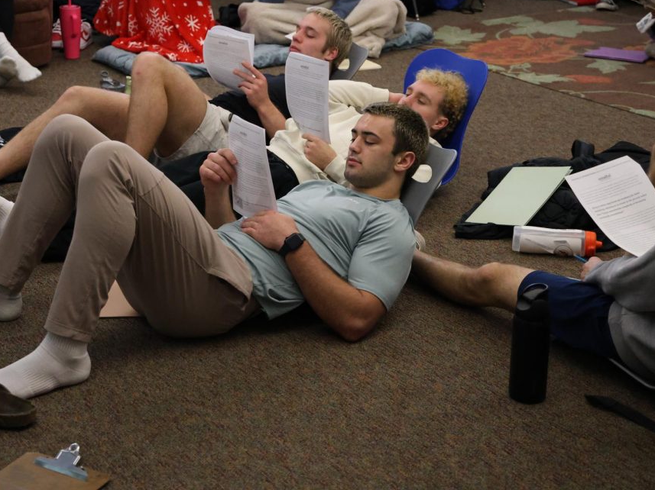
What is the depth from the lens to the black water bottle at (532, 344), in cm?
204.3
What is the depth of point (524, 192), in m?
3.13
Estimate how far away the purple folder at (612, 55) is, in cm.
528.9
